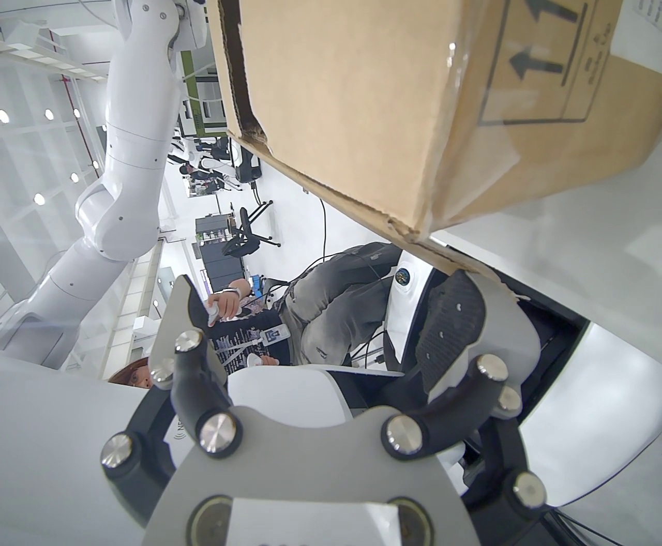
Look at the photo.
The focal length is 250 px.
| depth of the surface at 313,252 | 2.24m |
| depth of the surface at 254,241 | 3.11m |
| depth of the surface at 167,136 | 0.29m |
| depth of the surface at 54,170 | 4.51m |
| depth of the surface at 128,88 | 0.25m |
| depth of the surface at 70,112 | 4.98m |
